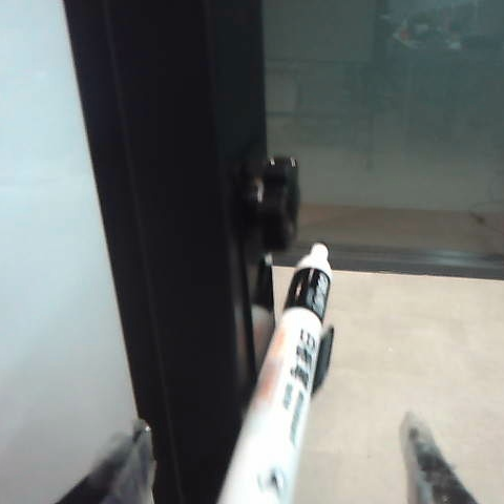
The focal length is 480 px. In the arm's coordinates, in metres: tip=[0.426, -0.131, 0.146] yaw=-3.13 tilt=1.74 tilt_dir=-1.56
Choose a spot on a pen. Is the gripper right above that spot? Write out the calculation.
Pen: pixel (287, 390)
Where the gripper would land: (278, 457)
Offset right in the image ~ 0.000 m
Offset up in the image ~ 0.018 m
Image right, in the arm's axes = (cos(yaw), sin(yaw)) = (cos(-3.13), sin(-3.13)) = (-1.000, -0.012)
Image up, in the arm's axes = (-sin(yaw), cos(yaw)) = (0.012, -1.000)
Move = offset right * image right + offset up * image up = 0.000 * (-1.000, -0.012) + 0.018 * (0.012, -1.000) = (0.000, -0.018) m
Target = tip + move = (0.426, -0.131) + (0.000, -0.018) = (0.426, -0.149) m
Distance to move = sqrt(0.000**2 + (-0.018)**2) = 0.018 m
Lined up (within 0.02 m)? 0.018 < 0.02, so yes
